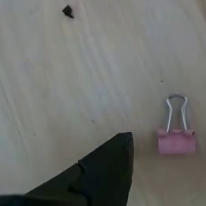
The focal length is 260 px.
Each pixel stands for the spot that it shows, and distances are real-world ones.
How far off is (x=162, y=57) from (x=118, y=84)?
21mm

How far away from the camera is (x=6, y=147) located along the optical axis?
117 mm

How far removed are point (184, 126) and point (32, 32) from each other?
73 mm

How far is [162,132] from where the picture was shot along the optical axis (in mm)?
101

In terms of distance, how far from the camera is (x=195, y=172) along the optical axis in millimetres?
99

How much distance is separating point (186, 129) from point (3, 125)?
0.247 ft

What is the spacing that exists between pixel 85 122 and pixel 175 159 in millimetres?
40

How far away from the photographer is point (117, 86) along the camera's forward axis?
104mm

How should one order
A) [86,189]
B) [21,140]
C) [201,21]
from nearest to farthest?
[86,189] < [201,21] < [21,140]

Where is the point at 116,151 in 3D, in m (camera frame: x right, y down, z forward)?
(0.005, 0.016, 0.085)

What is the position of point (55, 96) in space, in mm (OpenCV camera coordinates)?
(-19, -3, 111)

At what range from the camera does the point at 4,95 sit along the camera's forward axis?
116 mm

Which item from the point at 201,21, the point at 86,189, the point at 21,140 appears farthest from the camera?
the point at 21,140

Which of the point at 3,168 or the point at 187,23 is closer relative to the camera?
the point at 187,23

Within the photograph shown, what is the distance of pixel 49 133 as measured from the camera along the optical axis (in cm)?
11.2

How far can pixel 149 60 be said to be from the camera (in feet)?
0.331

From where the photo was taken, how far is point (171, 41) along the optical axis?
0.098 meters

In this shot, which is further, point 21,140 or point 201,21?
point 21,140

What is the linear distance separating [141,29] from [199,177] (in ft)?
0.211

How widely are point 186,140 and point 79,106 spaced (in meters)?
0.045

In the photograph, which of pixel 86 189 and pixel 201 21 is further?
pixel 201 21

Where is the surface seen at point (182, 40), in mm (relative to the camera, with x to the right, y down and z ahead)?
(31, -25, 97)

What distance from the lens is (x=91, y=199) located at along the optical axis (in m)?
0.064
